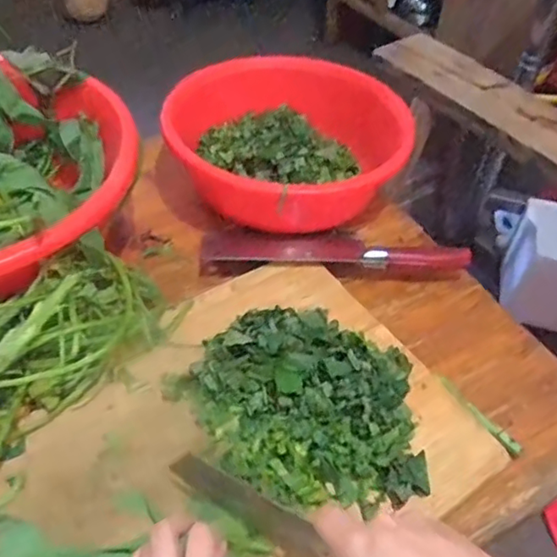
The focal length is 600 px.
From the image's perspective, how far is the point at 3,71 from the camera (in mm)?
756

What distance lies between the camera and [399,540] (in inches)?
12.84

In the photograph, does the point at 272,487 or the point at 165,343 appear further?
the point at 165,343

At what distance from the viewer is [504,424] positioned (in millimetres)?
570

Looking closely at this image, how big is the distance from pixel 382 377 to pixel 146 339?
0.23 metres

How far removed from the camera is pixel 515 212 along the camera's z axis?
4.874 ft

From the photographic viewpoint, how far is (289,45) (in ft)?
8.47

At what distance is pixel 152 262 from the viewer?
2.240ft

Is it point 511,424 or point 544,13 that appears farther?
point 544,13

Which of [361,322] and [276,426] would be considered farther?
[361,322]

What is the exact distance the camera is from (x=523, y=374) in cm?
60.2

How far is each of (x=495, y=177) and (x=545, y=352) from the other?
0.92m

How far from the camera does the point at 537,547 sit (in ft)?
3.41

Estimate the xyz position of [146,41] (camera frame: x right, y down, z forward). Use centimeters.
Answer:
(-57.3, -102.6, 257.4)

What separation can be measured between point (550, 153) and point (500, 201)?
0.51m

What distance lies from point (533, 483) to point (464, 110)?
0.74 m

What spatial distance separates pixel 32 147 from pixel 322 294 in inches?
17.35

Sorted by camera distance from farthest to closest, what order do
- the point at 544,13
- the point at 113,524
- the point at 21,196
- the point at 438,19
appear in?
the point at 438,19 > the point at 544,13 > the point at 21,196 > the point at 113,524

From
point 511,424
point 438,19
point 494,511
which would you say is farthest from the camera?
point 438,19

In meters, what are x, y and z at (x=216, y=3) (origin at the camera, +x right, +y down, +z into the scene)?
(-0.261, -1.154, 2.502)

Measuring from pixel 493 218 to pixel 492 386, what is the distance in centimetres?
103.9

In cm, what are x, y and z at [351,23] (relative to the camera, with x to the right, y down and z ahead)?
(29.3, -102.0, 238.2)

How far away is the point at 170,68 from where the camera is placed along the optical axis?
2.72 metres
